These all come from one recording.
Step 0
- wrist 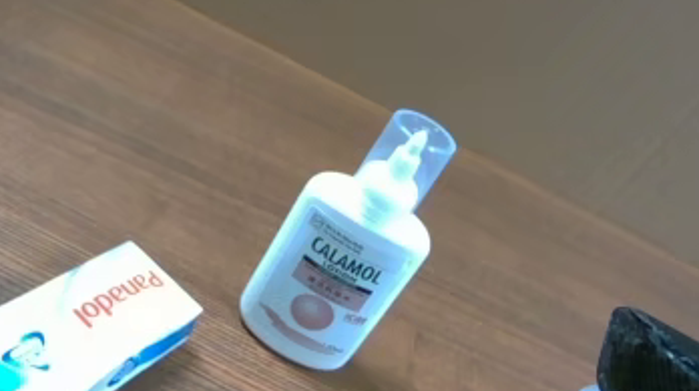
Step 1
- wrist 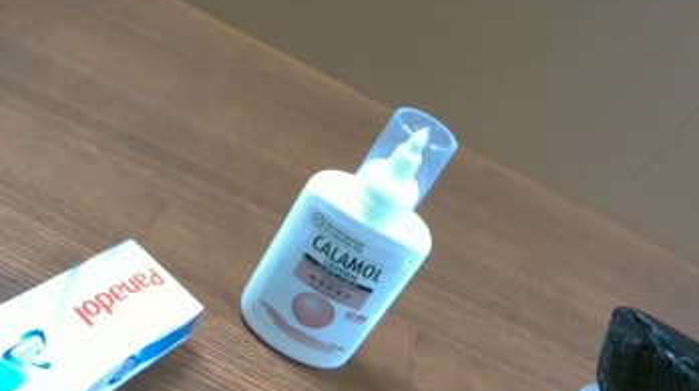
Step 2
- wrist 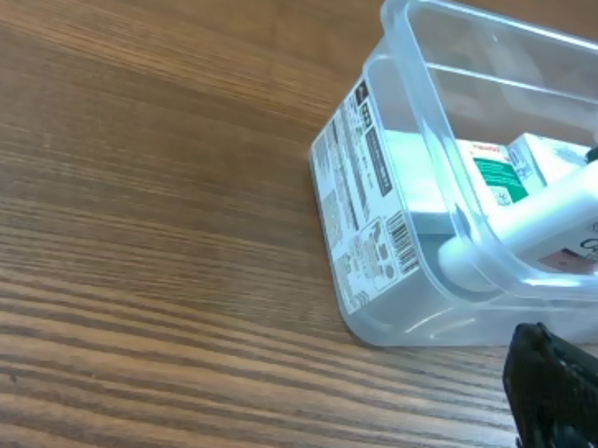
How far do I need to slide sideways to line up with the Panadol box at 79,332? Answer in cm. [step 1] 8.1 cm left
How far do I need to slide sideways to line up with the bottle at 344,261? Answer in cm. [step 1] 2.4 cm right
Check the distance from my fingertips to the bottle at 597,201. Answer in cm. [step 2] 16.1 cm
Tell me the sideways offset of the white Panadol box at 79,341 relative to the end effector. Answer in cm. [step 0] 8.0 cm left
